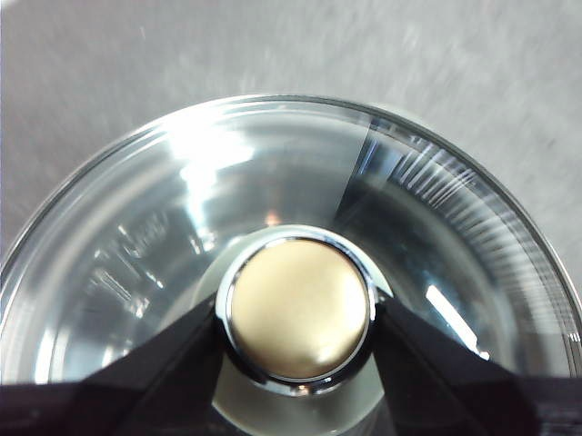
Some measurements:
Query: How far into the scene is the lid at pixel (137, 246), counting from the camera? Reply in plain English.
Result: The depth at the lid at pixel (137, 246) is 20.3 cm.
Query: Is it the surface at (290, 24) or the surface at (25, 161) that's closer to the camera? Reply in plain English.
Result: In this photo, of the surface at (290, 24) and the surface at (25, 161), the one closer to the camera is the surface at (25, 161).
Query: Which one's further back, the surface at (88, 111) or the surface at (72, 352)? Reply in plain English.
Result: Of the surface at (88, 111) and the surface at (72, 352), the more distant from the viewpoint is the surface at (88, 111).
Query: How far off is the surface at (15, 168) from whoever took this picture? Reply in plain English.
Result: The camera is separated from the surface at (15, 168) by 35.9 cm.
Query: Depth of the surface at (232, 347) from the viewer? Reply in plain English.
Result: The distance from the camera to the surface at (232, 347) is 10.1 cm.
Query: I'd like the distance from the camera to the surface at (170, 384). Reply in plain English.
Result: The camera is separated from the surface at (170, 384) by 8.4 cm.
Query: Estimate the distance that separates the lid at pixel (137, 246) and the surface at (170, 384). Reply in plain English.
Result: The surface at (170, 384) lies at a distance from the lid at pixel (137, 246) of about 13.1 cm.
